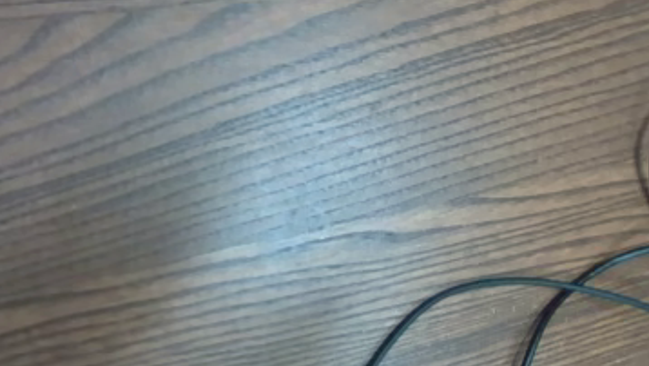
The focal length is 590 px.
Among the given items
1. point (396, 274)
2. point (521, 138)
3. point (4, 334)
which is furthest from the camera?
point (521, 138)

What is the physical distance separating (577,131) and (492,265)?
0.099 m

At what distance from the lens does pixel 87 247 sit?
0.942 ft

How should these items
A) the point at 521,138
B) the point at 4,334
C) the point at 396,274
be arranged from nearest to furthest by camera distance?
the point at 4,334 < the point at 396,274 < the point at 521,138

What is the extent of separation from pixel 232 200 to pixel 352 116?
0.075 m

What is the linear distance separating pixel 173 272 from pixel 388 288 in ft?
0.350

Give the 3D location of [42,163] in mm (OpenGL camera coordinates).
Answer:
(-124, 8, -288)

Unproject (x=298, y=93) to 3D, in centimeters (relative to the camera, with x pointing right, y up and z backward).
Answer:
(-1.2, 4.6, -31.1)

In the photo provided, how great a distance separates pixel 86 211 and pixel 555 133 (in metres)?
0.253

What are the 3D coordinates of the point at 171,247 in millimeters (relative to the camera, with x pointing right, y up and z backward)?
(-71, -31, -293)

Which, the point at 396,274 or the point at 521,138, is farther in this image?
the point at 521,138

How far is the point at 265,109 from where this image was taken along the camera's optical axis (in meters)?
0.308

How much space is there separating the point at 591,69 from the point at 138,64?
25.5cm

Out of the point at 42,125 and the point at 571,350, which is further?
the point at 571,350

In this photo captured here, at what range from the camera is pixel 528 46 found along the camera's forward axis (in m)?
0.339

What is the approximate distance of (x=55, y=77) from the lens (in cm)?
29.2

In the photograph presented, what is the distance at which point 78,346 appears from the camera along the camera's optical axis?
282mm

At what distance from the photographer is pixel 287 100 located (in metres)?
0.310

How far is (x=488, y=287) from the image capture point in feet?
1.048

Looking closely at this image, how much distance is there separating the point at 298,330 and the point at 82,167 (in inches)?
4.95

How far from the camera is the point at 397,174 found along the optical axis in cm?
31.7

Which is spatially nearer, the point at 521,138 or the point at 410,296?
the point at 410,296

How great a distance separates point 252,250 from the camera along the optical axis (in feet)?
0.982
